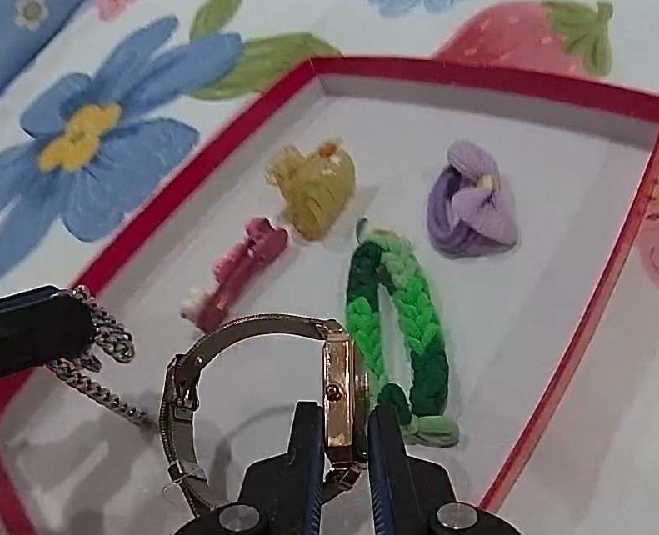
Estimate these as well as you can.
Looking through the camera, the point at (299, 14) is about 14.2 inches away.
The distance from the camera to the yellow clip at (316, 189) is 8.8 inches.
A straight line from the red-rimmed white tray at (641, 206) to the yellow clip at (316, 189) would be 5.3 inches long.
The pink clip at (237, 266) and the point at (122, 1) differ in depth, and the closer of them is the pink clip at (237, 266).
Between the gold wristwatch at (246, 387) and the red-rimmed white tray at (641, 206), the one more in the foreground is the red-rimmed white tray.
